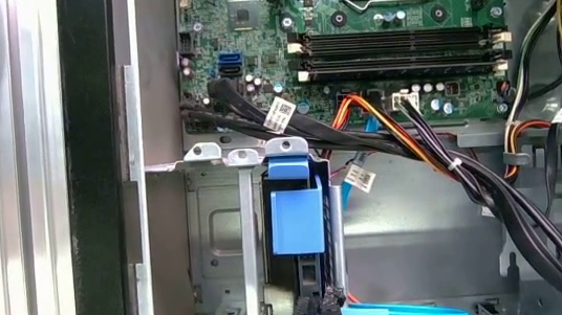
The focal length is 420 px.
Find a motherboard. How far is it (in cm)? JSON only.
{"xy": [317, 1], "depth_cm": 30.8}
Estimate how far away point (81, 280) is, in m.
0.152
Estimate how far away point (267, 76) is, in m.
0.308
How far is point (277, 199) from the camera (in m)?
0.168
